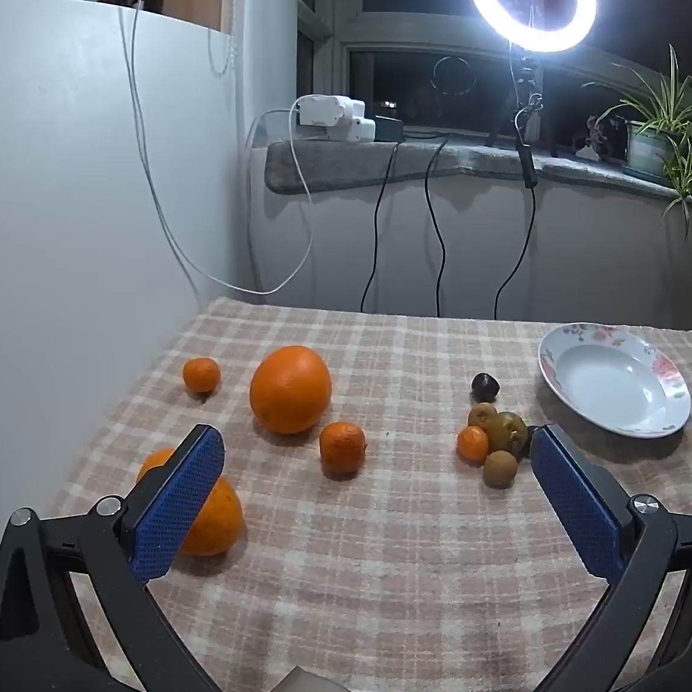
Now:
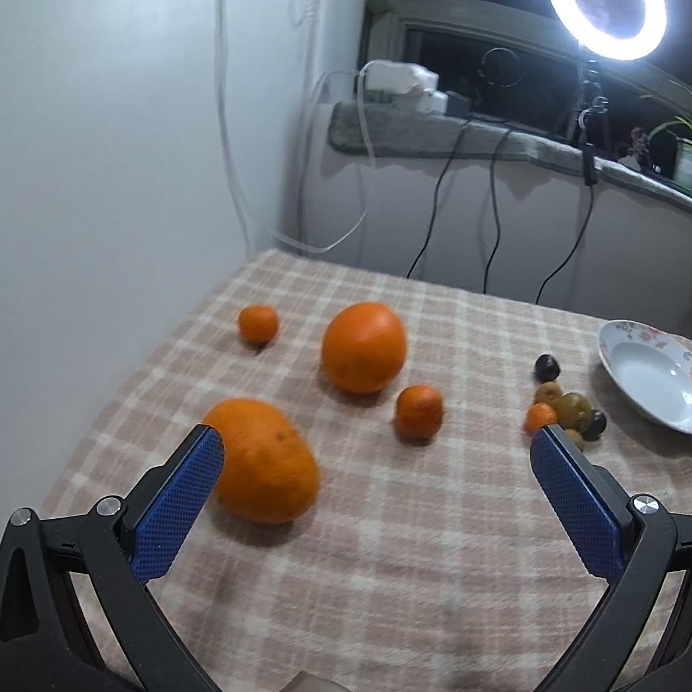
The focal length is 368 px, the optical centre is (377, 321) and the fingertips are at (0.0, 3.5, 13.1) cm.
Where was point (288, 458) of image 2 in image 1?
[224, 497]
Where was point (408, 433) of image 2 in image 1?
[331, 469]
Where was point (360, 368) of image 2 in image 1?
[280, 410]
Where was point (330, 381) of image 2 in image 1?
[262, 424]
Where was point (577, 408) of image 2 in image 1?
[508, 428]
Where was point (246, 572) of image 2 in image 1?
[188, 599]
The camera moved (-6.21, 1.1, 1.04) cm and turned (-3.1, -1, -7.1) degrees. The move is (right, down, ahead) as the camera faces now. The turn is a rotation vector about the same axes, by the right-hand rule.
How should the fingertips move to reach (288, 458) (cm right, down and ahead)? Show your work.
Match in image 1: (224, 497)
Lens distortion: too large to triangulate
Estimated depth ≈ 16.5 cm
Right of the camera ≈ -4.3 cm
Down from the camera ≈ 6.6 cm
Offset = (right, down, depth) - fingertips = (-4.3, 6.6, 16.5) - (0.0, 3.5, 13.1) = (-4.3, 3.1, 3.4) cm
Between the fingers? no
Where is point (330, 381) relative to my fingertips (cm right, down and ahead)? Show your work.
Match in image 1: (262, 424)
Lens distortion: too large to triangulate
Estimated depth ≈ 27.3 cm
Right of the camera = (x - centre x) × depth / focal length = (330 - 377) × 27.3 / 368 = -3.5 cm
Down from the camera = (y - centre y) × depth / focal length = (381 - 321) × 27.3 / 368 = 4.5 cm
Offset = (right, down, depth) - fingertips = (-3.5, 4.5, 27.3) - (0.0, 3.5, 13.1) = (-3.5, 1.0, 14.2) cm
Between the fingers? no
